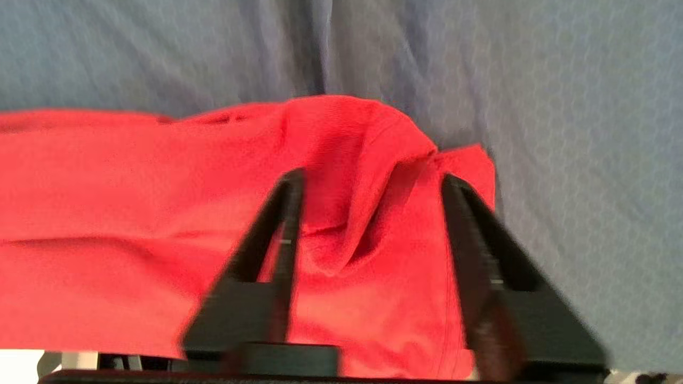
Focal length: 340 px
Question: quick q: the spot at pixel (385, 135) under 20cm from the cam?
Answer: yep

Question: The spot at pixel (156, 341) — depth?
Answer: 18.3cm

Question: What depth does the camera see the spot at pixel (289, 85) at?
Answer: 16.4cm

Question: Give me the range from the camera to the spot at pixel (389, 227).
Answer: 14.9cm

